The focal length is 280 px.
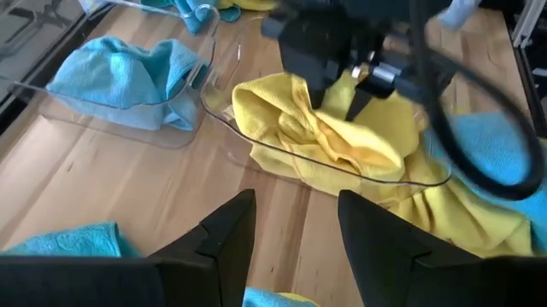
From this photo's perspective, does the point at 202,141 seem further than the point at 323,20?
Yes

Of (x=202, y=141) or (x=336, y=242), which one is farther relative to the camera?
(x=202, y=141)

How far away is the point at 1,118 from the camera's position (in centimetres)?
36.5

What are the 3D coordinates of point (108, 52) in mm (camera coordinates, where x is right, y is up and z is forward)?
(-202, 126, 332)

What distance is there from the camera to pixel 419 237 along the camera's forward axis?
67mm

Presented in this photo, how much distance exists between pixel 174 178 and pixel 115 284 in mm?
333

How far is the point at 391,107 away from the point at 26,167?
452 mm

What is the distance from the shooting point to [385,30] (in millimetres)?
221

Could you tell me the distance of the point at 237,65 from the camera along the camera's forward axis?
45.3cm

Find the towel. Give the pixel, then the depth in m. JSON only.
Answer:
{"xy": [283, 127], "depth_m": 0.322}

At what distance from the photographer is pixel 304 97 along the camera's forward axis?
31.5cm

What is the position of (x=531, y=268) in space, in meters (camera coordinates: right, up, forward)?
(0.033, -0.014, 0.035)

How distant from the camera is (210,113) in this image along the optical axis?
402 mm

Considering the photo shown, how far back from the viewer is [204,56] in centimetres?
45.7

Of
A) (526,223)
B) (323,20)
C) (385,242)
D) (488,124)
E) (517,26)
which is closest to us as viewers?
(385,242)

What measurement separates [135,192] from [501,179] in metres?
0.41

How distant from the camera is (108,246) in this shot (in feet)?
0.92

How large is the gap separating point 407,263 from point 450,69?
0.23m
